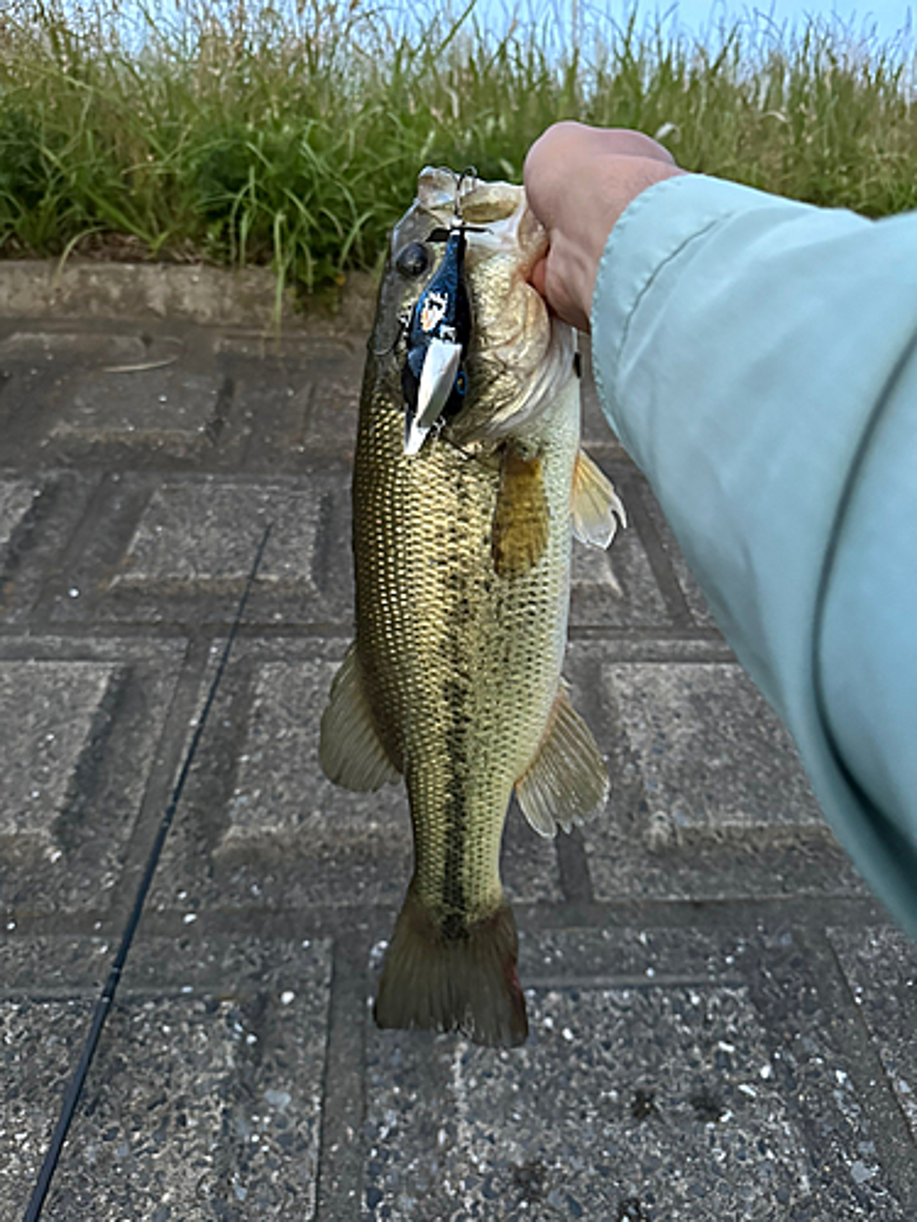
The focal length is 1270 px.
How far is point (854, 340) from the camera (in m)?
0.375
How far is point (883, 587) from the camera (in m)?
0.363
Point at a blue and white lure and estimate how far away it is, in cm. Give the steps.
Position in the image: (438, 338)
Endpoints: (416, 453), (465, 172)
Apparent size = √((465 - 416)² + (453 - 172)²) = 285 px
Real size ≈ 12.0 cm
Distance = focal length · real size / apparent size = 1270 · 12.0 / 285 = 53.5 cm
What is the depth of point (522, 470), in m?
0.582
